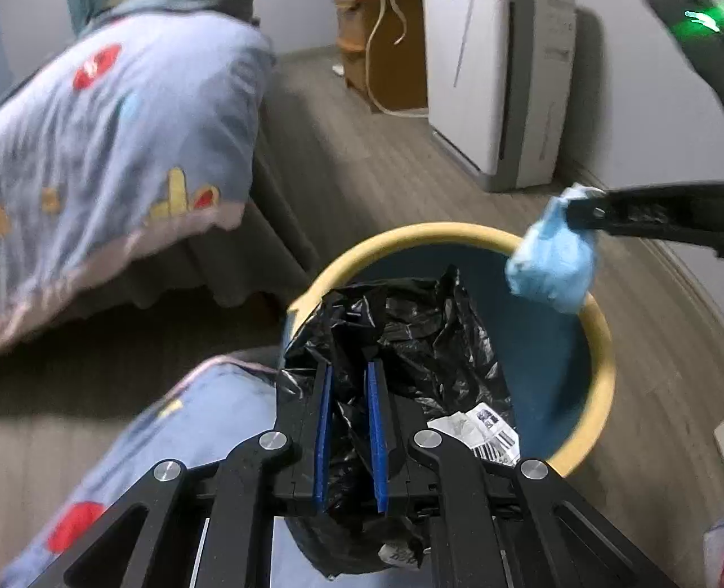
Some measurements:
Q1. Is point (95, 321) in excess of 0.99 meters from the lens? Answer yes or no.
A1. no

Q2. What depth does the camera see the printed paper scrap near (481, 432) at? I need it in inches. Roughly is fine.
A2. 5 inches

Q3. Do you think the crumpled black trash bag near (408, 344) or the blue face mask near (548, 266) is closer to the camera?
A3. the crumpled black trash bag

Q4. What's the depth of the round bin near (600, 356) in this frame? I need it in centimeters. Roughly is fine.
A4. 22 centimeters

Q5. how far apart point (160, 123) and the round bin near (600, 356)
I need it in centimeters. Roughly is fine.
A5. 41 centimeters

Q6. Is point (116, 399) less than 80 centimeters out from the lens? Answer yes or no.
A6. yes

